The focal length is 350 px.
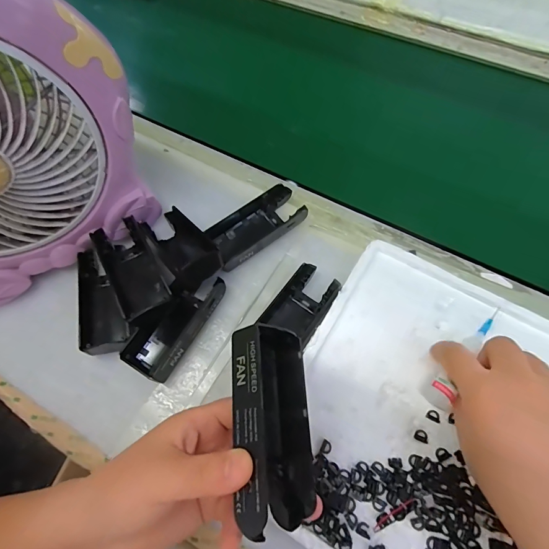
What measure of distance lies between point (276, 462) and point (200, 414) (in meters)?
0.057

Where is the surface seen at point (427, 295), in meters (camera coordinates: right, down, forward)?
(0.141, 0.020, 0.325)

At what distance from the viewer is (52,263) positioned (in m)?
0.358

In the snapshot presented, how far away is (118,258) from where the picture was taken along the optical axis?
0.344 meters

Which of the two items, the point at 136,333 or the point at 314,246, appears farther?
the point at 314,246

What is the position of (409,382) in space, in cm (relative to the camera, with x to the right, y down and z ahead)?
(11.5, 9.2, 29.9)

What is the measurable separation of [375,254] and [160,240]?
0.222 m

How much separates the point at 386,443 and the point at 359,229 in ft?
0.683

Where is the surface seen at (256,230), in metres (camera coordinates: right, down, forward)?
(-0.020, -0.048, 0.388)

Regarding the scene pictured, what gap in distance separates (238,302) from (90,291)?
0.145 m

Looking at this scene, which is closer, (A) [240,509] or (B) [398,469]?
(A) [240,509]

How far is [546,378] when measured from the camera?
0.229m

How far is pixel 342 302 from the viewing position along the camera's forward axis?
322mm

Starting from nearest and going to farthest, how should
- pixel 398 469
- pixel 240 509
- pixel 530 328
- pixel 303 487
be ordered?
pixel 240 509
pixel 303 487
pixel 398 469
pixel 530 328

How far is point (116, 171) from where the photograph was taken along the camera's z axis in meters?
0.331

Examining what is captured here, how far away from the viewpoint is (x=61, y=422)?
0.316m

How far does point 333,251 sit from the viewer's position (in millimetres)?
369

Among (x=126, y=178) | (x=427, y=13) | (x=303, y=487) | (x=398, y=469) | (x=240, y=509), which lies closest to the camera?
(x=240, y=509)

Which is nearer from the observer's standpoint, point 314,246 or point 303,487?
point 303,487

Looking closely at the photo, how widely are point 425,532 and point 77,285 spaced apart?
35.3cm

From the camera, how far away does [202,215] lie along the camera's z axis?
0.372 meters

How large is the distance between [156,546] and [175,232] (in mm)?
269

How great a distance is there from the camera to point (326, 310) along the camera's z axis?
31.9 cm
